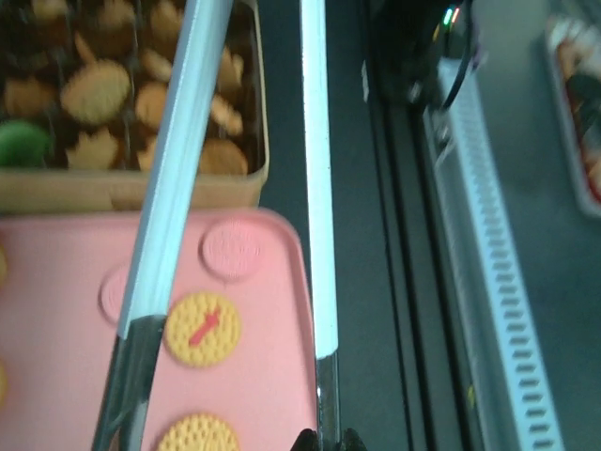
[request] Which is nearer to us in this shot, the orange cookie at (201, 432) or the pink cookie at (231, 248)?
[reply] orange cookie
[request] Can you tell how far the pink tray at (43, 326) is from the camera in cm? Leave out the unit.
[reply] 24.5
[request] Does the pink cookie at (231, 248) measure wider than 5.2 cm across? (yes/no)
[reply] No
